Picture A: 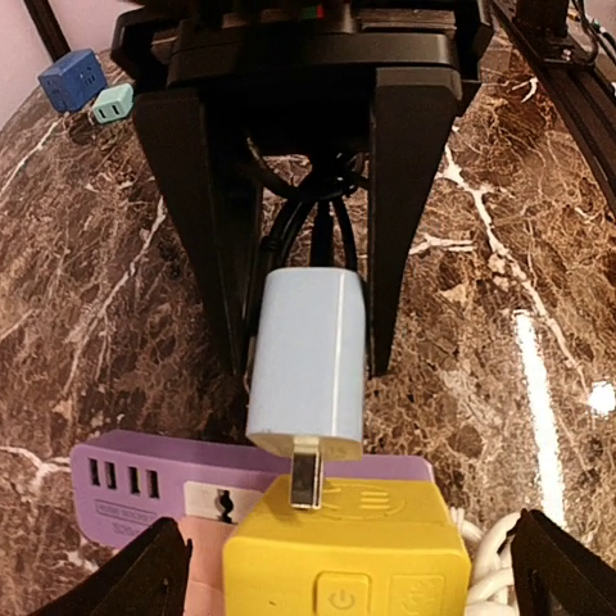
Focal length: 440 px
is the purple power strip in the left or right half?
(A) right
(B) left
B

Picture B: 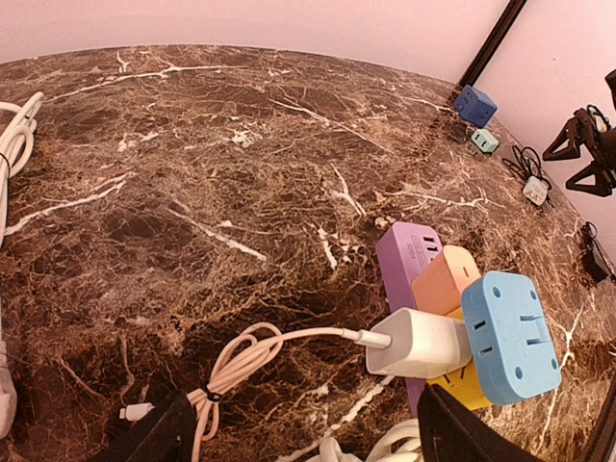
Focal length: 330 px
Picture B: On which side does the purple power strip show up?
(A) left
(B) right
B

